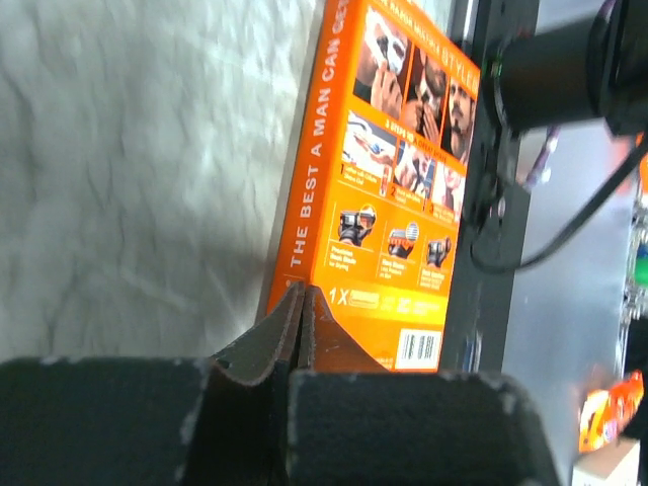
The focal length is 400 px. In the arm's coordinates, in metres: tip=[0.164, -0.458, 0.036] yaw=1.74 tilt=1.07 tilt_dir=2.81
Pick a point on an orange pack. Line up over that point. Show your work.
Orange pack: at (377, 197)
Spot straight below the gripper: (269, 286)
Error right in the picture: about 0.038 m
Error up in the picture: about 0.039 m
Picture right, in the arm's axes = (cos(yaw), sin(yaw)) = (cos(1.74), sin(1.74)) = (-0.168, 0.986)
Picture up, in the arm's axes = (-sin(yaw), cos(yaw)) = (-0.986, -0.168)
Move = error right * picture right + error up * picture up = 0.038 * (-0.168, 0.986) + 0.039 * (-0.986, -0.168) = (-0.045, 0.031) m
New position = tip + move = (0.164, -0.458) + (-0.045, 0.031) = (0.119, -0.427) m
Length of the move = sqrt((-0.045)^2 + 0.031^2) = 0.055 m
Lined up before the move (within 0.02 m)? 0.055 >= 0.02, so no
